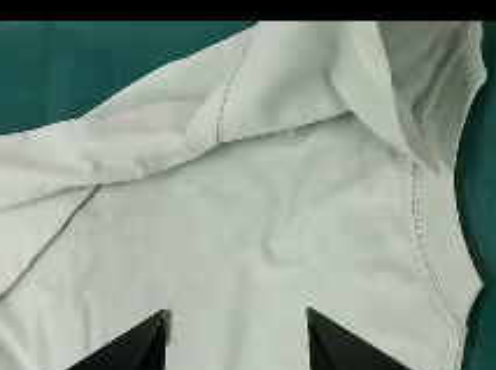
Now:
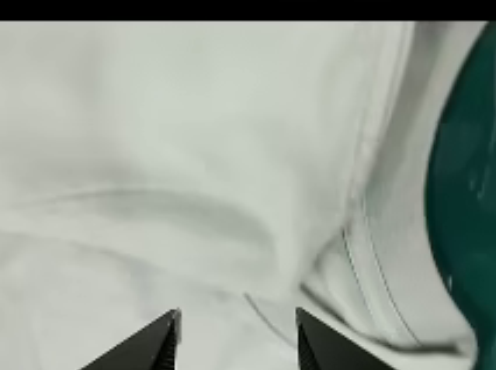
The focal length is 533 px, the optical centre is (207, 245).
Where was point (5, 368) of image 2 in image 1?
[192, 295]
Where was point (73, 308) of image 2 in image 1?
[268, 257]
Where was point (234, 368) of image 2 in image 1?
[388, 328]
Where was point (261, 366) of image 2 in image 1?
[413, 330]
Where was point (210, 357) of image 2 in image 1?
[371, 315]
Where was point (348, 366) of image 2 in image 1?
on the gripper
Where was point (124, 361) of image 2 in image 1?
on the gripper
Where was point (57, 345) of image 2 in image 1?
[243, 284]
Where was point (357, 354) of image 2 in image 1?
on the gripper
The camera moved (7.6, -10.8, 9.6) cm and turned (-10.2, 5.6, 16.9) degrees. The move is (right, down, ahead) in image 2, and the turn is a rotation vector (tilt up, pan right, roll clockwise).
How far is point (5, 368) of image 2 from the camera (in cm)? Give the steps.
Same point in image 1: (192, 295)
Lens distortion: small
Without the rotation = (192, 295) rotated by (10.2, -5.6, -16.9) degrees = (142, 211)
Shift in y = 211 - 368 = -157 px
Pixels from centre = 211 - 245 = -34 px
Depth = (focal length · move down - pixels from centre · move ahead) / shift = (533 · (-10.8) - (-34) · 9.6) / (-157) = (-5756.4 - (-326.4)) / (-157) = -5430 / (-157) = 34.6 cm
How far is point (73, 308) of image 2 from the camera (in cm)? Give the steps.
Same point in image 1: (268, 257)
Lens distortion: small
Without the rotation = (268, 257) rotated by (10.2, -5.6, -16.9) degrees = (204, 152)
Shift in y = 152 - 308 = -156 px
Pixels from centre = 152 - 245 = -93 px
Depth = (focal length · move down - pixels from centre · move ahead) / shift = (533 · (-10.8) - (-93) · 9.6) / (-156) = (-5756.4 - (-892.8)) / (-156) = -4863.6 / (-156) = 31.2 cm
